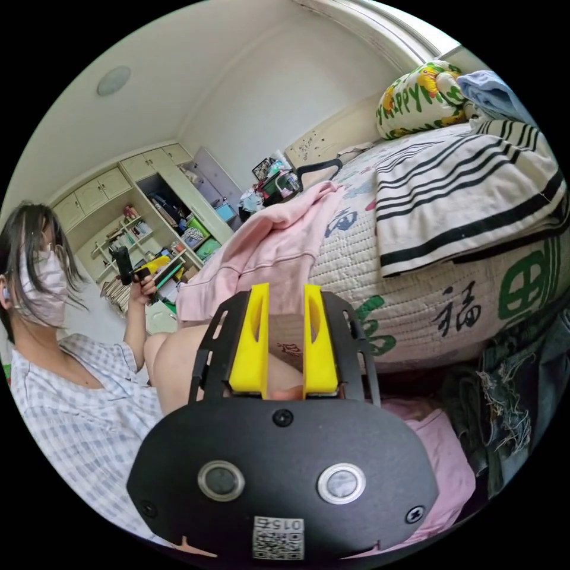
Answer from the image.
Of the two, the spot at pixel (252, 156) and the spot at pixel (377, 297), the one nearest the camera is the spot at pixel (377, 297).
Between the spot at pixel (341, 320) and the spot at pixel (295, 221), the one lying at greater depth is the spot at pixel (295, 221).
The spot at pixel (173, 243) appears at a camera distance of 208.5cm.
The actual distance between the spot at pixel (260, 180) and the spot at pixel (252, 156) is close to 42.8cm.
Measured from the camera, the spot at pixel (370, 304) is 18.9cm away.
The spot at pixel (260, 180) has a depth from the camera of 239.5cm.
